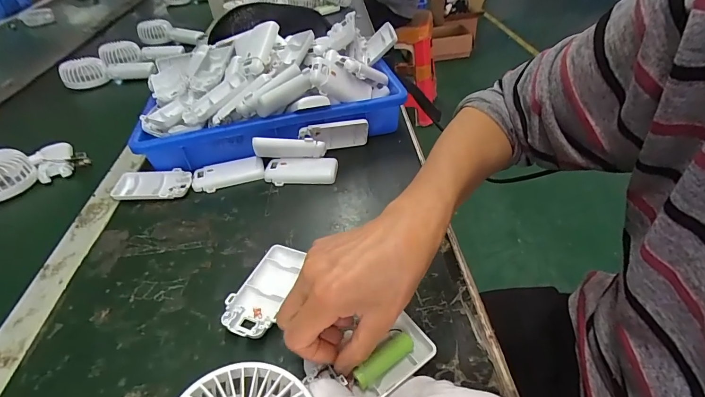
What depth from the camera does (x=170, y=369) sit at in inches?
11.75

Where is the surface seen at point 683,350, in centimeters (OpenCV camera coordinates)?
(20.8, 9.5, 22.7)

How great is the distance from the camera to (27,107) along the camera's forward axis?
31.55 inches

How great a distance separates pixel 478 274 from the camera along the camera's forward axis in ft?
4.131

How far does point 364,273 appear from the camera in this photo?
0.225 m

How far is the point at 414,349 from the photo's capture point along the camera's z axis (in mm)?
271

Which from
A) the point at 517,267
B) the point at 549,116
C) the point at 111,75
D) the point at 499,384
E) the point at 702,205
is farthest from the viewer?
the point at 517,267

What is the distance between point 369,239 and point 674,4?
22.2 cm

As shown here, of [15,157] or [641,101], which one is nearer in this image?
[641,101]

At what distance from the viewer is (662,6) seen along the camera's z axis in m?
0.209

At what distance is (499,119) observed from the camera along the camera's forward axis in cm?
34.1

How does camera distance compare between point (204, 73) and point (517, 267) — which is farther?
point (517, 267)

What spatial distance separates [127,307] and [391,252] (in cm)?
27.7

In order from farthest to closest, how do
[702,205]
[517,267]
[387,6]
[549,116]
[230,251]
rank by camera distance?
1. [387,6]
2. [517,267]
3. [230,251]
4. [549,116]
5. [702,205]

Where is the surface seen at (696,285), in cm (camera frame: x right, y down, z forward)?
(20.7, 5.2, 21.9)

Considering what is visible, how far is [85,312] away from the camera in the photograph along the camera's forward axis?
0.347 m

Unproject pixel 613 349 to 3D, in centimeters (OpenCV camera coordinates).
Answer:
(22.7, 13.1, 31.6)

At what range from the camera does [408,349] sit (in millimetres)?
267

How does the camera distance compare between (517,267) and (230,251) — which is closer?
(230,251)

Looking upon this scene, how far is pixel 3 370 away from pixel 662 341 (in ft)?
1.668

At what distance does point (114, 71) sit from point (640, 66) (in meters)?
0.965

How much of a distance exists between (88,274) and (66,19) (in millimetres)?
1640

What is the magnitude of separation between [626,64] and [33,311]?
54.2 centimetres
